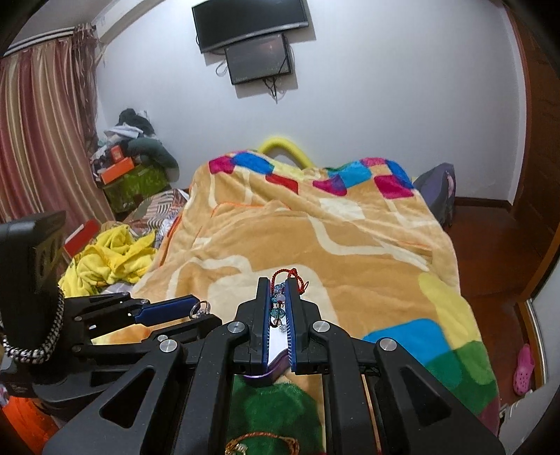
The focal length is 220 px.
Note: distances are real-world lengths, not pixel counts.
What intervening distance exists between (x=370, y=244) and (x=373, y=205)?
0.291m

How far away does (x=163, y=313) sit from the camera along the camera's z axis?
0.149m

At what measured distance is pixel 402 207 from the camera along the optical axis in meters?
0.523

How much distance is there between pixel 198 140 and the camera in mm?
1512

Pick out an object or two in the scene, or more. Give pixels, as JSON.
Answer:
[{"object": "box", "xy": [260, 375]}]

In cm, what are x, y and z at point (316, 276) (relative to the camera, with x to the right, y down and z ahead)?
(6.1, 6.2, 29.6)

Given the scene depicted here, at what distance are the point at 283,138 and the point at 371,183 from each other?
92.7 cm

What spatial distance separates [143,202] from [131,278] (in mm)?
830

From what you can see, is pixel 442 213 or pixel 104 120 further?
pixel 104 120

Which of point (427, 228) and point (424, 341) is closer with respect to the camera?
point (424, 341)

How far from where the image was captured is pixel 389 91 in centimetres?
98.8

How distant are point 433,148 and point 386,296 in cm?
145.4

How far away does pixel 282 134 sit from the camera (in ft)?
4.441

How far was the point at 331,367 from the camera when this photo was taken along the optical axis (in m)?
0.058

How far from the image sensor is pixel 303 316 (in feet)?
0.284

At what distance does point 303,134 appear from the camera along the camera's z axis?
1.324 m

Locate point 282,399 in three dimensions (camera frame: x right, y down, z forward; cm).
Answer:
(0.9, 15.8, 16.0)

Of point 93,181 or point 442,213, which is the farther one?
point 93,181
